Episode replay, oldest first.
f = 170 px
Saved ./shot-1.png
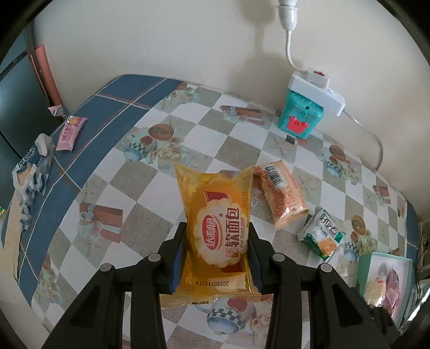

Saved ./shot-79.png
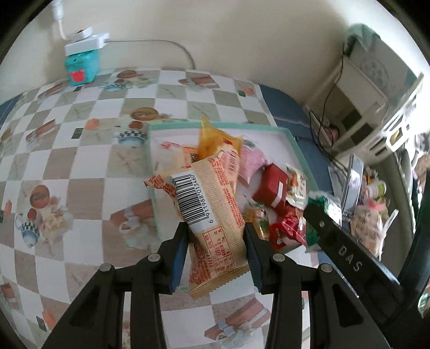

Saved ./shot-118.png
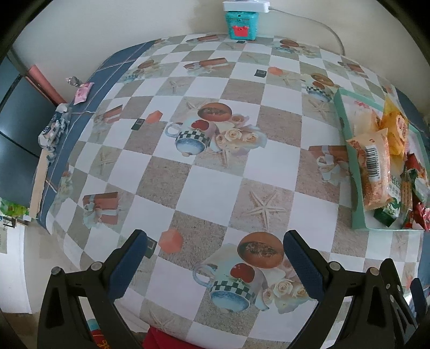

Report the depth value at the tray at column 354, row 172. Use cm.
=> Approximately 15.1cm
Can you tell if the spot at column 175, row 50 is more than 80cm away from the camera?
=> Nope
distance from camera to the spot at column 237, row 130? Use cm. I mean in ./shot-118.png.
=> Approximately 21.4cm
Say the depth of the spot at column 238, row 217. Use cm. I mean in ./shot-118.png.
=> Approximately 17.9cm
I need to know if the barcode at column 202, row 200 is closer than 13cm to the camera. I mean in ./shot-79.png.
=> Yep
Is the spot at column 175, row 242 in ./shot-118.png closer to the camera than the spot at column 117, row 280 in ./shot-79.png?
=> Nope
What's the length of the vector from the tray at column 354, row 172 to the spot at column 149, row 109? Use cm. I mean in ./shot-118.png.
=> Approximately 33.2cm
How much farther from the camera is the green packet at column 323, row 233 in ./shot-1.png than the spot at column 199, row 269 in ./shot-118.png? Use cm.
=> 2.5cm
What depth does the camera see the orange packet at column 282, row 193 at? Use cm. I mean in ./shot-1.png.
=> Approximately 20.2cm
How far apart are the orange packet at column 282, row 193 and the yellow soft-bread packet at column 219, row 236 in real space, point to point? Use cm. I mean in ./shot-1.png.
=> Approximately 13.6cm
